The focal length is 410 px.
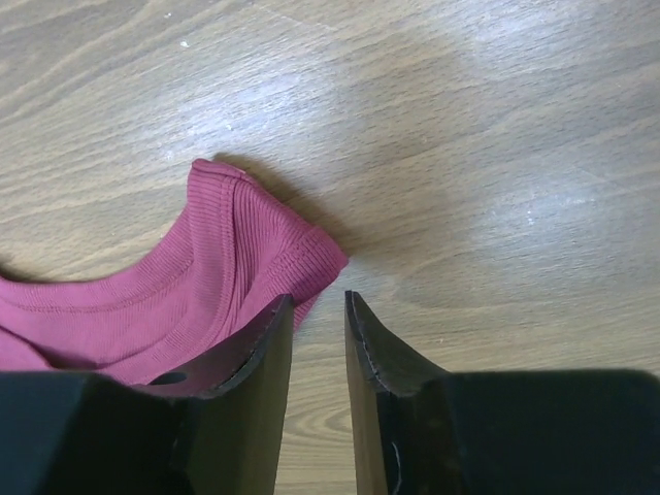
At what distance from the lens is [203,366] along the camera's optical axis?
0.082 m

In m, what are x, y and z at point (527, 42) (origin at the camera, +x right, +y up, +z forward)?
(0.064, 0.068, 0.133)

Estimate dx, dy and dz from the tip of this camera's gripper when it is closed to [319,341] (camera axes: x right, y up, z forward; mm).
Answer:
(-1, -25, 47)

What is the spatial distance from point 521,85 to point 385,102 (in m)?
0.046

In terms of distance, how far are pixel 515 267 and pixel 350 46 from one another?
0.346 feet

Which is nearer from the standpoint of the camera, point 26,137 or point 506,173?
point 506,173

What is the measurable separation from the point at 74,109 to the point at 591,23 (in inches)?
7.81

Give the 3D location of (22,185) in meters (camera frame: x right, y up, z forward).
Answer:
(-0.149, 0.031, 0.194)

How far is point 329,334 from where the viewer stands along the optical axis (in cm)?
19.3

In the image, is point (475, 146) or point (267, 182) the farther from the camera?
point (267, 182)

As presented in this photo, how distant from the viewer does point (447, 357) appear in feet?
0.607

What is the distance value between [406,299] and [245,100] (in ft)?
0.345

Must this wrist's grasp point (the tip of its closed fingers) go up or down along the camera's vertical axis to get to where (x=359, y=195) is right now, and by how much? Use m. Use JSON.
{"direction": "up", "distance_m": 0.041}

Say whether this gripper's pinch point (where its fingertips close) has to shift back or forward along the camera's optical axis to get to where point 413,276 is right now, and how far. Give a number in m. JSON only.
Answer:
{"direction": "forward", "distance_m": 0.024}

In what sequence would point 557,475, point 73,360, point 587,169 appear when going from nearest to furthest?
point 557,475
point 587,169
point 73,360

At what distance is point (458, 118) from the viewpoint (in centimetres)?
14.6

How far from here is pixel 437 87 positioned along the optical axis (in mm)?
143

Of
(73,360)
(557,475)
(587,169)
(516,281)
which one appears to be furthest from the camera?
(73,360)

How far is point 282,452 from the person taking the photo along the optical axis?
0.231 m

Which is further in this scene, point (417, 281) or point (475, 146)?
point (417, 281)

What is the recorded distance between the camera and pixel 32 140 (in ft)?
0.602

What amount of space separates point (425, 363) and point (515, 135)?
0.100 m

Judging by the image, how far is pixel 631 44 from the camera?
5.02 inches

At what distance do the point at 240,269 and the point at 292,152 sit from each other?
0.057 meters

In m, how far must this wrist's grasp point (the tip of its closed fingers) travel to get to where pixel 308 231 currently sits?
0.030

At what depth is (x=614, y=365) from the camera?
0.171m

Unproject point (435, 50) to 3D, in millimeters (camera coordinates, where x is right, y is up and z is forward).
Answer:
(36, 69, 139)
